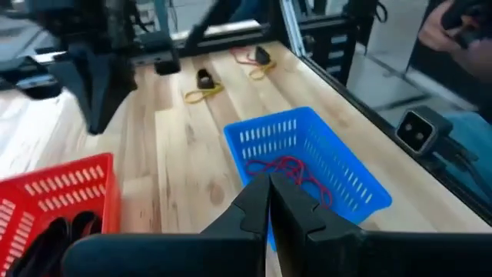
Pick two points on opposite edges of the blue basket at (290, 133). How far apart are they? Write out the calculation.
Real size ≈ 16.6 cm
Edges: (224, 128), (377, 181)
Size in pixels = √((377 - 224)² + (181 - 128)²) = 162 px
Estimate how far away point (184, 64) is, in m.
0.558
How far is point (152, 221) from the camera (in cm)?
27.1
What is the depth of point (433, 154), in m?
0.298
